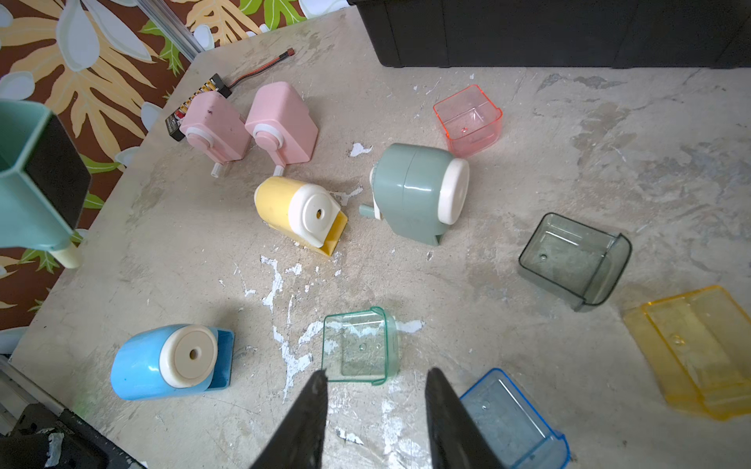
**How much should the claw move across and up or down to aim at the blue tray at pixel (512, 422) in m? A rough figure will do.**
right by 0.10 m, down by 0.11 m

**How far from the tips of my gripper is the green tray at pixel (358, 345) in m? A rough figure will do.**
0.16 m

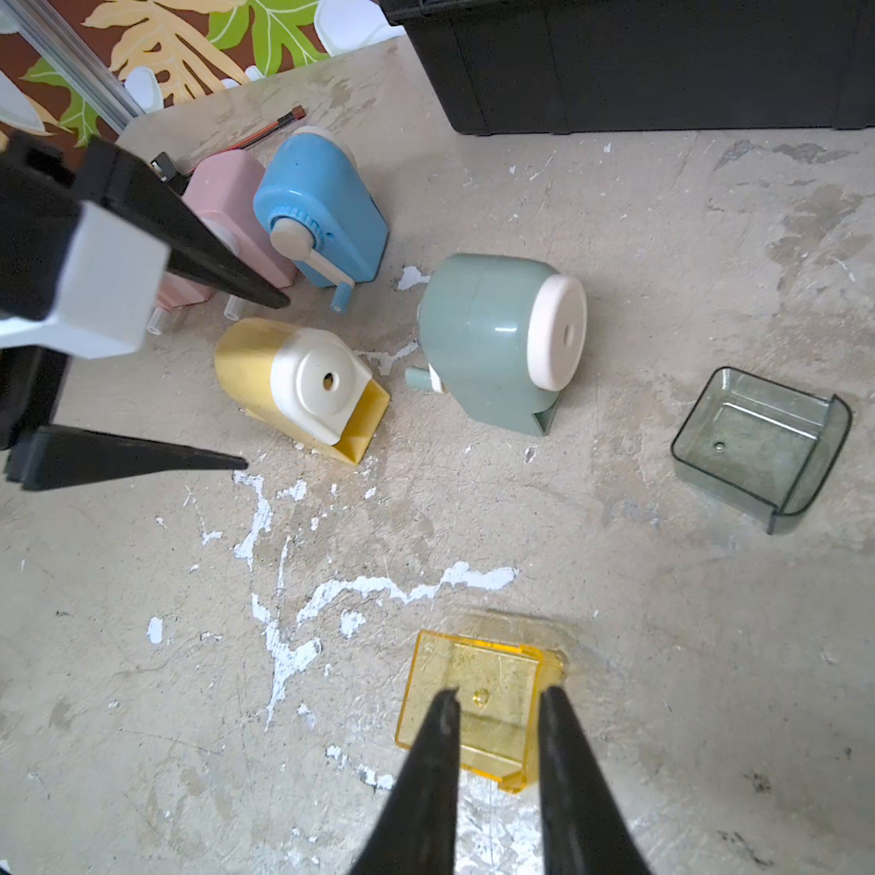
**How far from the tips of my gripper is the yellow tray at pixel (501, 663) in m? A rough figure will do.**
0.15 m

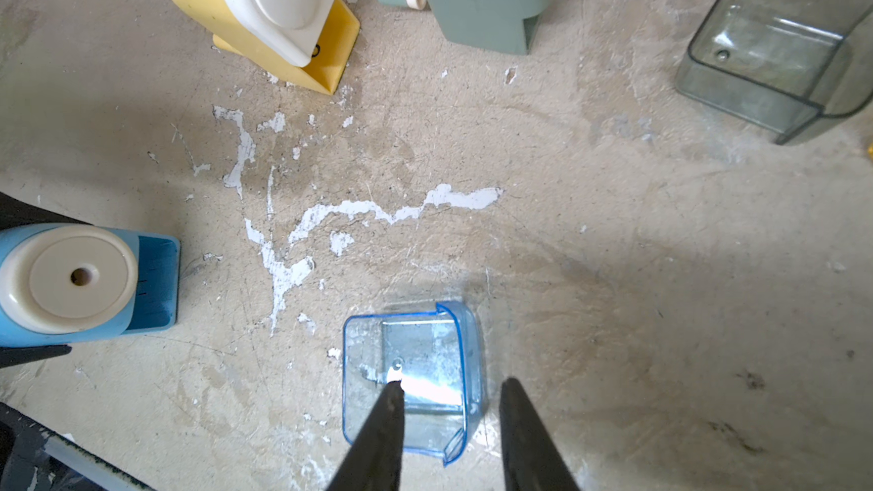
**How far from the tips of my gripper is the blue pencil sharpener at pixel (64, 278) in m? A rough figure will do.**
0.19 m

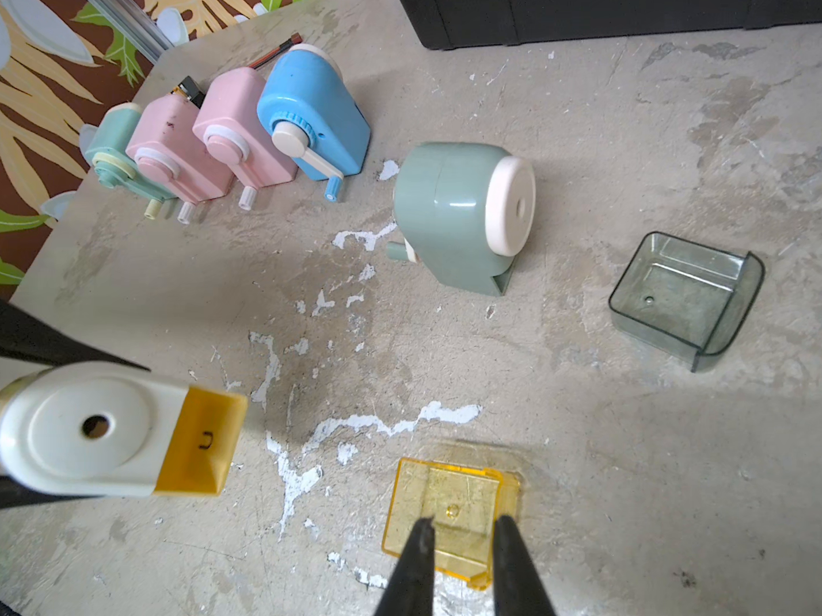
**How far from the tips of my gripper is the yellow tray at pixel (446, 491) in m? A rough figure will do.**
0.14 m

